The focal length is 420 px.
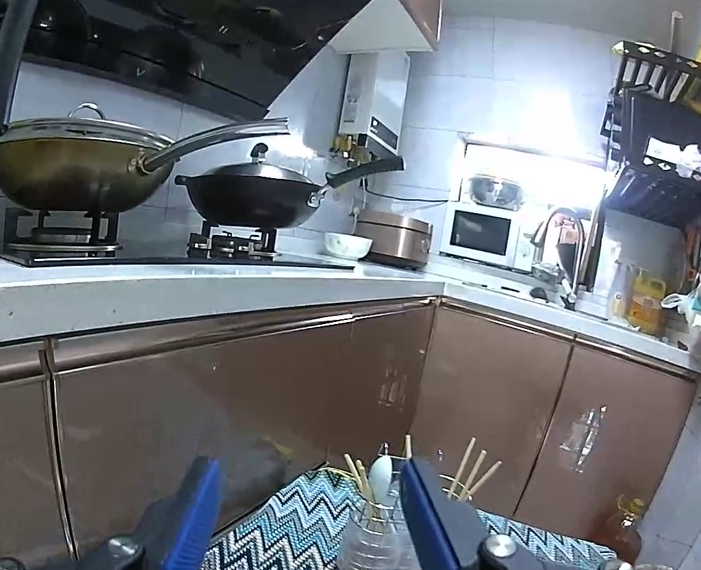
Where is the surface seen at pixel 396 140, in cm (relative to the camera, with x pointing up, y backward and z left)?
(65.9, -183.3, -21.6)

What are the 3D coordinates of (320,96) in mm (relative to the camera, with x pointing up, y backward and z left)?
(744, -1532, 103)

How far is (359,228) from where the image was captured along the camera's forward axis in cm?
177.1

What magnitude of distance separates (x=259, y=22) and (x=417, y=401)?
4.012ft

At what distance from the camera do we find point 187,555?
7.3cm

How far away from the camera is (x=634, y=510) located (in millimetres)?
916

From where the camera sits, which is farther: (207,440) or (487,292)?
(487,292)

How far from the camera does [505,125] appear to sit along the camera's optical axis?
1763 millimetres

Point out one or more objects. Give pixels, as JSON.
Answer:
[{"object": "clear utensil holder", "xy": [376, 548]}]

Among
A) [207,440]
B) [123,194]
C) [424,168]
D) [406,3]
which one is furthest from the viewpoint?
[424,168]

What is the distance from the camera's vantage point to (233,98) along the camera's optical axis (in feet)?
3.467

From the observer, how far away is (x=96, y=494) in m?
0.331

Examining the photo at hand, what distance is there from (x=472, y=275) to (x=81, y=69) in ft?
5.362

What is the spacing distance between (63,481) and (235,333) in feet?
0.878

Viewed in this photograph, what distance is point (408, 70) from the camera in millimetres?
1944

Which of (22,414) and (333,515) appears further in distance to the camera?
(333,515)

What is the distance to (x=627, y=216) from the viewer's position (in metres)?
1.509

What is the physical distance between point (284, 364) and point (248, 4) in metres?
0.804
